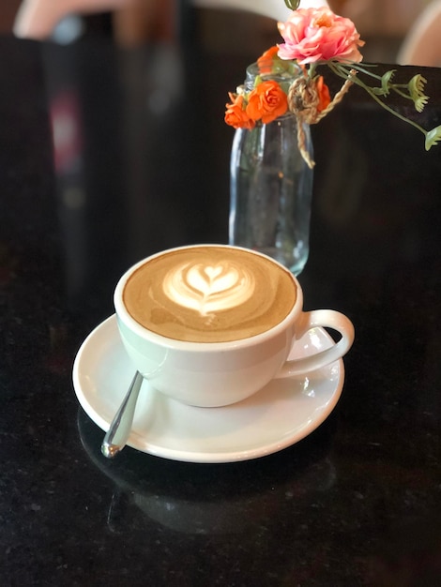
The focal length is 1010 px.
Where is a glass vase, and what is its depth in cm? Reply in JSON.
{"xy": [272, 189], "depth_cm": 70.1}
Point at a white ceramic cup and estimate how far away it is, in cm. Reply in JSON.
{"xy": [228, 357], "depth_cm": 52.4}
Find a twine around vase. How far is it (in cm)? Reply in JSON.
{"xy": [310, 108], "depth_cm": 60.7}
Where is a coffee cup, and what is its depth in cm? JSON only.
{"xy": [217, 323], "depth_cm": 54.3}
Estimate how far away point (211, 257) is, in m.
0.603
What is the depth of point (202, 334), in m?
0.535
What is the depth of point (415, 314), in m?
0.660
